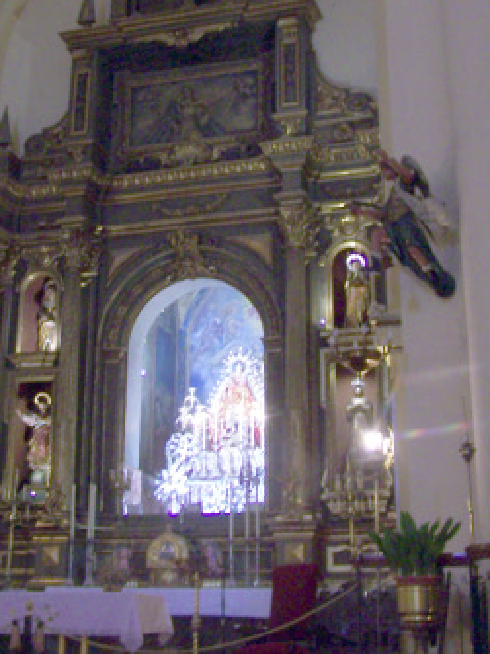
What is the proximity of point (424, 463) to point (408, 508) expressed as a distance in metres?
0.34

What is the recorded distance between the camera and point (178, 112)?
1383 centimetres

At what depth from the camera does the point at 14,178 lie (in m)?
14.0

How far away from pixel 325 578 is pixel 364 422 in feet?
5.32

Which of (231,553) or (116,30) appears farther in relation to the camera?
(116,30)

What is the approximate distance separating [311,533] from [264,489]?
0.93 metres

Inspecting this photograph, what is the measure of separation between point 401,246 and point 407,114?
1307 millimetres

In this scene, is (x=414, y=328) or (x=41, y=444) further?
(x=41, y=444)

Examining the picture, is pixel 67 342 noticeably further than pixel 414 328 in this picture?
Yes

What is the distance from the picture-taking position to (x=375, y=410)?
38.5 ft

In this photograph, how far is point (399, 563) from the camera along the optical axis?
238 inches

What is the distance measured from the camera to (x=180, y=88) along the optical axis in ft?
45.6

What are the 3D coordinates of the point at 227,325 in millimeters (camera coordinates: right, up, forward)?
(-229, 31, 14320)

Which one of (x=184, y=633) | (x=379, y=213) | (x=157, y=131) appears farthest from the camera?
(x=157, y=131)

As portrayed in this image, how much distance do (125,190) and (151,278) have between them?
120 centimetres

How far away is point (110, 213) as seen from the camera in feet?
45.0

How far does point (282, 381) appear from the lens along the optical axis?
12321 mm

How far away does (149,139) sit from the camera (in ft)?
45.6

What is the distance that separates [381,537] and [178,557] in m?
6.00

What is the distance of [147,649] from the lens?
1093 centimetres

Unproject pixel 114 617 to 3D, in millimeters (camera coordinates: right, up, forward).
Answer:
(-917, -2029, 7865)

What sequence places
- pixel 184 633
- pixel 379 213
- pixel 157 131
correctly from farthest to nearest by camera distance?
pixel 157 131
pixel 184 633
pixel 379 213

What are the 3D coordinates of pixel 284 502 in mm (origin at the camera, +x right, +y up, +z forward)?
(408, -1835, 11733)
